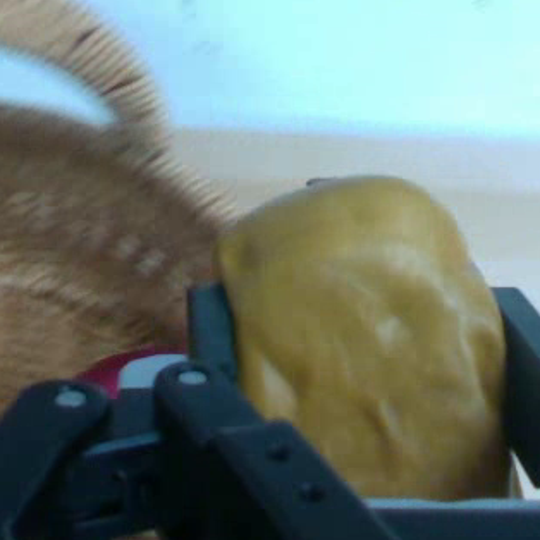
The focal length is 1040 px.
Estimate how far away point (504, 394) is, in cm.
16.0
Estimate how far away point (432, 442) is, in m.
0.15
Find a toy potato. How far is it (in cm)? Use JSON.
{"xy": [368, 332], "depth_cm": 15.8}
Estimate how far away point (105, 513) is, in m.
0.13
